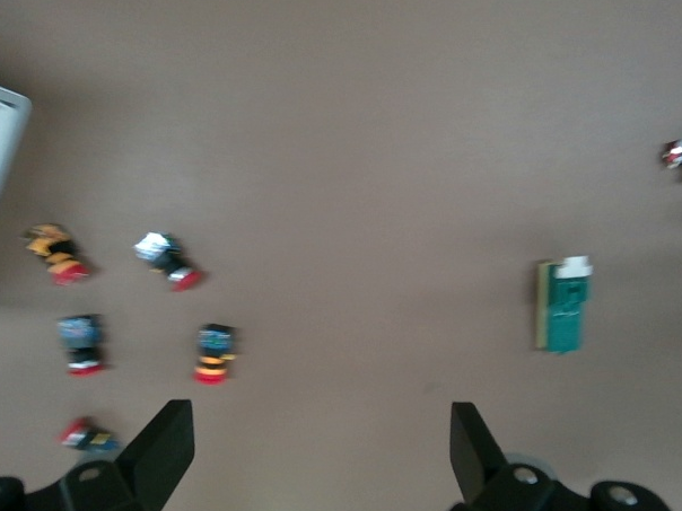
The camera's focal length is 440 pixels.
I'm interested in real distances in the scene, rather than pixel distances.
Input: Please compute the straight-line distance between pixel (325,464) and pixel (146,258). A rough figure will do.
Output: ~38 cm
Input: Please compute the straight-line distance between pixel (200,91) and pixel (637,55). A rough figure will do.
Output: ~57 cm
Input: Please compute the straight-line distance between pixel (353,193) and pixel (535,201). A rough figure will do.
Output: ~25 cm
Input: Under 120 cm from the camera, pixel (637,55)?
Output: Yes
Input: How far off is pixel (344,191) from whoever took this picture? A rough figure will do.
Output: ~58 cm
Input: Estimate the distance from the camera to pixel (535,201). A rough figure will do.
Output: ~59 cm
